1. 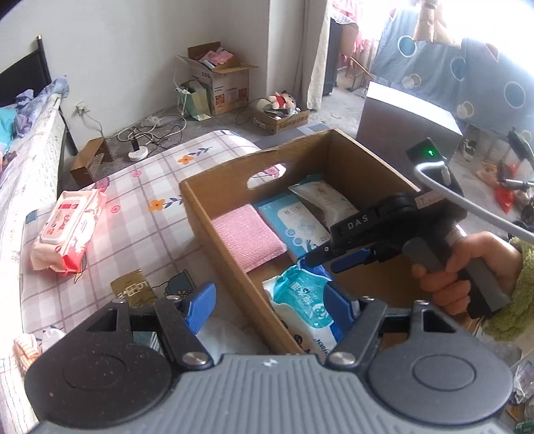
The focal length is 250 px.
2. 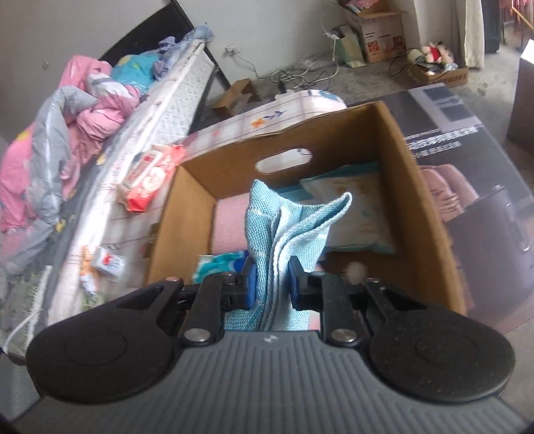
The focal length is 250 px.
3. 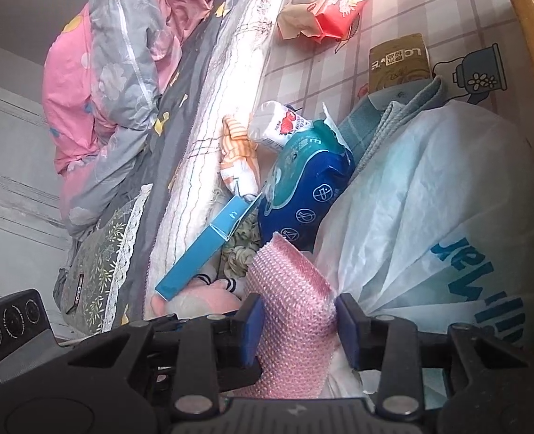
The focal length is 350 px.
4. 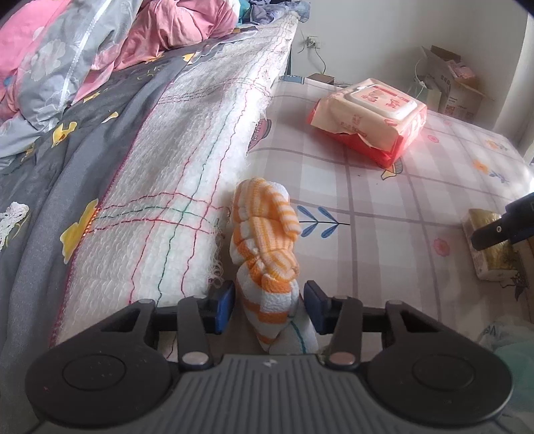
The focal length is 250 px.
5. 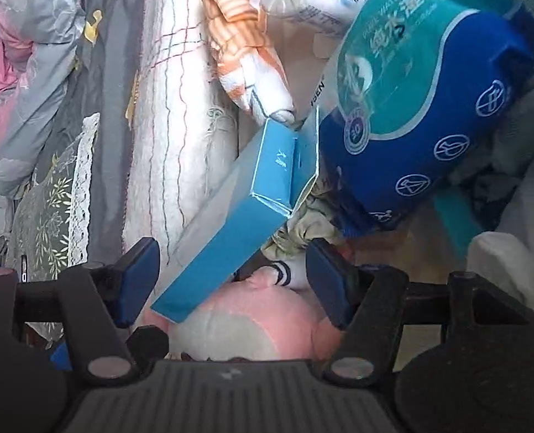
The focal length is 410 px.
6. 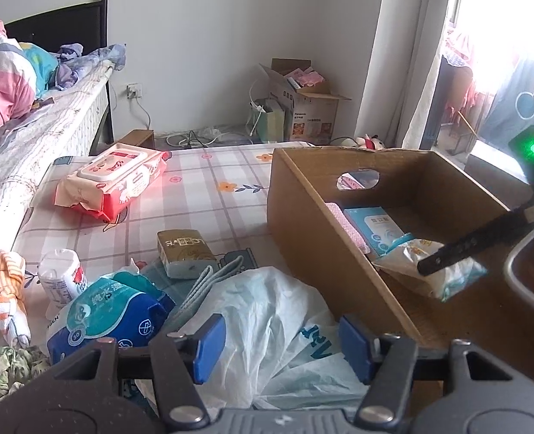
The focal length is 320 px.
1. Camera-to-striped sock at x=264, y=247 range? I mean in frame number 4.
about 15.0 centimeters
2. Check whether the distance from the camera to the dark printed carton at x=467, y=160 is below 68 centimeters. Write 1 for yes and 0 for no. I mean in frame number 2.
1
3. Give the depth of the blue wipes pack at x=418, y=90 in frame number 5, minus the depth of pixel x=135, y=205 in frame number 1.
-29.6 centimeters
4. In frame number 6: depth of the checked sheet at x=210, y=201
about 50.8 centimeters
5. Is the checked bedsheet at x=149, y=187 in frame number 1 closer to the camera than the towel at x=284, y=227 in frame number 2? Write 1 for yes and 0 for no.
0
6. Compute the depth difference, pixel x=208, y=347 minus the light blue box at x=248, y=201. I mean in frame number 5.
about 5.1 centimeters
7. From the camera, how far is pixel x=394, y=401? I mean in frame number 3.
about 5.6 centimeters
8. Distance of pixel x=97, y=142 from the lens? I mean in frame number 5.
about 46.8 centimeters
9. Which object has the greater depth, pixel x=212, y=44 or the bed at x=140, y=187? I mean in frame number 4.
pixel x=212, y=44
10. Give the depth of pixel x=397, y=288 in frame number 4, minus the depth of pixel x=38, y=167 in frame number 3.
-214.1 centimeters
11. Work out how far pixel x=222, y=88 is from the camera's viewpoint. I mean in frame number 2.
about 181.2 centimeters
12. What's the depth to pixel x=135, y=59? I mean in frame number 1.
about 125.5 centimeters
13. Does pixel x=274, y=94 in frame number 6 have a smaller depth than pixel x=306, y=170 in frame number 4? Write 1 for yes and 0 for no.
0
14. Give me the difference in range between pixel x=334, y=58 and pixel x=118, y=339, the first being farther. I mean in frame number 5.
about 13.2 centimeters
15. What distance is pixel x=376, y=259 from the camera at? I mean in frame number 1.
about 30.3 centimeters
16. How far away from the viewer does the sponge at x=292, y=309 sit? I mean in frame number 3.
about 13.0 centimeters
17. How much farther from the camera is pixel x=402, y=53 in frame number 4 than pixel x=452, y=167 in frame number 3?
110.0 centimeters
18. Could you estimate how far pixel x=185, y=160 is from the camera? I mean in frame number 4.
about 18.0 centimeters
